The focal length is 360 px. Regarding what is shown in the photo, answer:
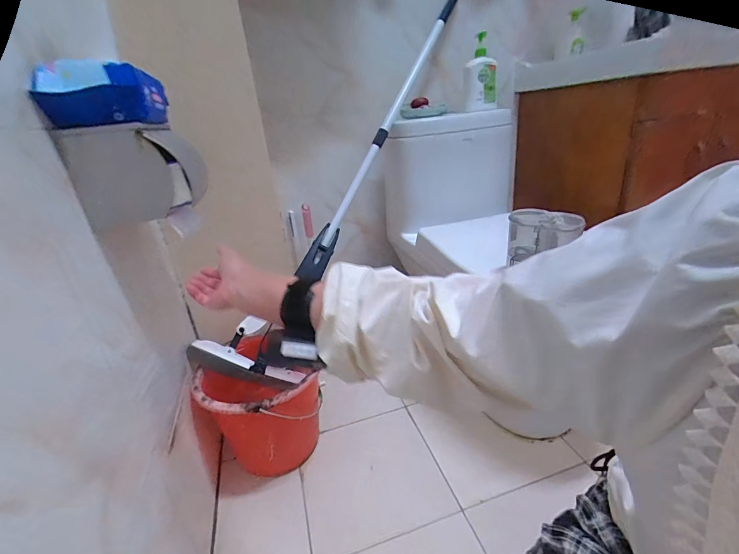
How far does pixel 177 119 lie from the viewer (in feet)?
2.401

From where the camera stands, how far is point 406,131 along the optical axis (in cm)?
95.0

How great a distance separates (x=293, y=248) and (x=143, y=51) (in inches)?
22.51

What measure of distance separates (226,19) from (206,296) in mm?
516

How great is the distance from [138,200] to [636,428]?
584 millimetres

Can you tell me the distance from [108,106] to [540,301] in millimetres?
541

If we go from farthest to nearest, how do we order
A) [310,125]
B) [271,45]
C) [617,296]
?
1. [310,125]
2. [271,45]
3. [617,296]

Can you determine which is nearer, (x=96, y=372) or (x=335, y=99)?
(x=96, y=372)

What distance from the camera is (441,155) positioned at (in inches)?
42.32

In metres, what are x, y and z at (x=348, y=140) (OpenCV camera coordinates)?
(-0.069, -0.445, 1.171)

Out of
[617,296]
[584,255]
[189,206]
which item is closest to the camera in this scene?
[617,296]

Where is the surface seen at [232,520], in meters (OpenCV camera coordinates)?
(-0.263, 0.471, 0.697)

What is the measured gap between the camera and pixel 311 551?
2.249 feet

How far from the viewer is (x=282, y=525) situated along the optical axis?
715mm

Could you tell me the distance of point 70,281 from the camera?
415mm

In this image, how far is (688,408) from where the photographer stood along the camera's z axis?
6.05 inches

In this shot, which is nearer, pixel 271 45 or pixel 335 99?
pixel 271 45

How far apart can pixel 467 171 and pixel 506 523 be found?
96.6 centimetres

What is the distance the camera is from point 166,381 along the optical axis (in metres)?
0.636

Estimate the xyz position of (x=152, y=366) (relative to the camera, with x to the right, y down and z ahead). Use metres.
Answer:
(-0.355, 0.147, 0.591)

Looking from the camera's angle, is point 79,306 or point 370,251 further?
point 370,251

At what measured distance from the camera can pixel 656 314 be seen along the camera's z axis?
146 mm

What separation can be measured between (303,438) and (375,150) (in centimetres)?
74.4
